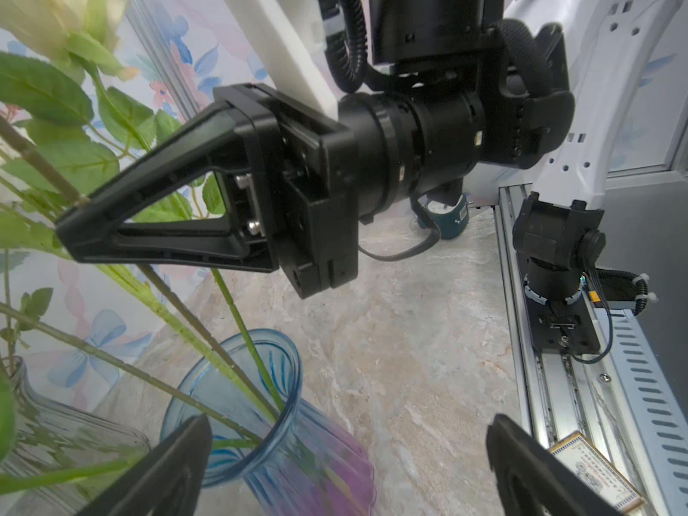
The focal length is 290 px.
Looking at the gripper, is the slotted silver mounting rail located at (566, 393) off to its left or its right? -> Right
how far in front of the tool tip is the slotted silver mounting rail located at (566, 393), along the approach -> 170 millimeters
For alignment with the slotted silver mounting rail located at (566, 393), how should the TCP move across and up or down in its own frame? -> Right 250 millimeters, down 186 millimeters
